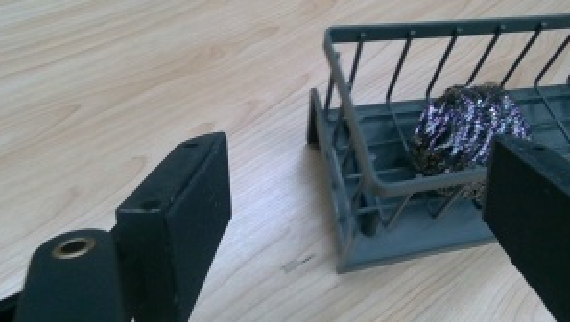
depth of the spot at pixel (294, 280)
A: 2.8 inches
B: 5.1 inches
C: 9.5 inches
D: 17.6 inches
C
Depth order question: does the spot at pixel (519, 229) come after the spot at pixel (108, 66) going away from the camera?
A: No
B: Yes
A
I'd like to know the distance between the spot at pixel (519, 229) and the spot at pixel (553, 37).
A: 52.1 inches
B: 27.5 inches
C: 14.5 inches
C
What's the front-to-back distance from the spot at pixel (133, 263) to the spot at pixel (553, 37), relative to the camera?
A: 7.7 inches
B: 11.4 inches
B
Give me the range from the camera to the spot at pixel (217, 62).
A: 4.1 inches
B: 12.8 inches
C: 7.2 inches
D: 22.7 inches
B
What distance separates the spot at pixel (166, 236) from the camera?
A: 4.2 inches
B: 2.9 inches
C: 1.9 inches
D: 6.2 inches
B
